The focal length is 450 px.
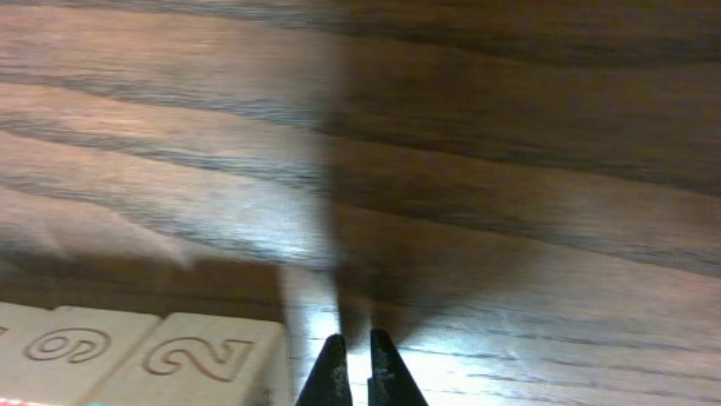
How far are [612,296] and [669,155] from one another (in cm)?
2.8

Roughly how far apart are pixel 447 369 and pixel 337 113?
0.06m

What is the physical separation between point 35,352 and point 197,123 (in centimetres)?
6.1

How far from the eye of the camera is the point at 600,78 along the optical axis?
0.08 meters

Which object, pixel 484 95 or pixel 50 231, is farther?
pixel 50 231

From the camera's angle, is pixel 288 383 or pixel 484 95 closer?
pixel 484 95

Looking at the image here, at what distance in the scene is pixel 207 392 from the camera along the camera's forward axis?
82 mm

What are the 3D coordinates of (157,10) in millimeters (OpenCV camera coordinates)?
(-38, -36, 82)

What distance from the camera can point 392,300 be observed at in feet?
0.31

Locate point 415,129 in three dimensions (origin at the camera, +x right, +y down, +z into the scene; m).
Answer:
(0.010, -0.014, 0.083)

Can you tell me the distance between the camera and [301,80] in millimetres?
83

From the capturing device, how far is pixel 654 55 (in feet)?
0.24

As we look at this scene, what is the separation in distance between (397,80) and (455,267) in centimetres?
3.8

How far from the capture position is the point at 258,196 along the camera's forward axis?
0.09 meters

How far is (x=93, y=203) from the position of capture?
0.322 feet

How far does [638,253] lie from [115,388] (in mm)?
102

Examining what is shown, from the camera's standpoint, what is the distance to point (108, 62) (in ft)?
0.28

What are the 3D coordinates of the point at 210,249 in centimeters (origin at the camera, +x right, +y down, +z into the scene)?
(-3.3, 1.0, 9.8)

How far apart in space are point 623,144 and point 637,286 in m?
0.03

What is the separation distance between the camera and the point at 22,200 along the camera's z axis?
0.331 ft
